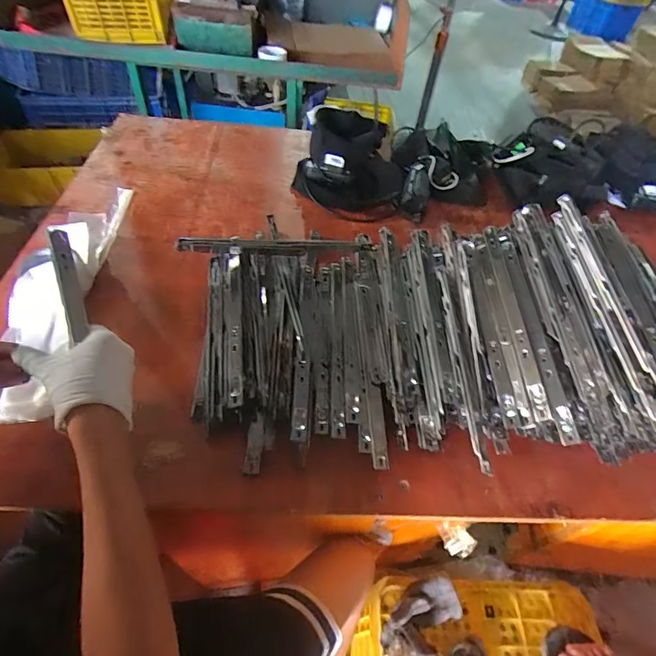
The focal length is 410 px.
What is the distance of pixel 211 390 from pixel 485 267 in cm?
43.0

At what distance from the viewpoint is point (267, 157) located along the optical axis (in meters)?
0.92

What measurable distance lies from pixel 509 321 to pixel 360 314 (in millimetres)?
205

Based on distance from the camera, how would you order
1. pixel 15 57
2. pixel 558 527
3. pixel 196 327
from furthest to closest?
pixel 15 57
pixel 558 527
pixel 196 327

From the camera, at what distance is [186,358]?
570 millimetres

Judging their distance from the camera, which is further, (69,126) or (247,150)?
(69,126)

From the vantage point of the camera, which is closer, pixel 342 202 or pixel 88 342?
pixel 88 342

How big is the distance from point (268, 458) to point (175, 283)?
0.33 metres

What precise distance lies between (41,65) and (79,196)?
1171 mm

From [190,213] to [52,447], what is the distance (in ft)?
1.56

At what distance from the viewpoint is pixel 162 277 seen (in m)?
0.67

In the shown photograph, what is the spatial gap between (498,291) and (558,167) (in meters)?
0.47

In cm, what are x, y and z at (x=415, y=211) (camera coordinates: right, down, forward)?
(17.7, -23.6, 82.3)

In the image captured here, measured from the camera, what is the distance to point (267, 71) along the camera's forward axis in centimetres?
125.8

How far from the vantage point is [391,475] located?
0.49 meters

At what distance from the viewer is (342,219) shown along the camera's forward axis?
0.83 m

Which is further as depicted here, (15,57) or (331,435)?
(15,57)

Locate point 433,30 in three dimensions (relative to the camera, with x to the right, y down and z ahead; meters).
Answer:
(0.546, -1.535, 2.091)

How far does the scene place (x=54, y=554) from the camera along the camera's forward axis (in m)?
0.50

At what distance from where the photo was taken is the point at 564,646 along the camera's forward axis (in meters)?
0.67

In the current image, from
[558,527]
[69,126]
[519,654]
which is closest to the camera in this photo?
[519,654]

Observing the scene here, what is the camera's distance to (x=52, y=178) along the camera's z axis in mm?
1582

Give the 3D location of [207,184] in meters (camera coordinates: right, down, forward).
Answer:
(-0.251, -0.299, 0.844)
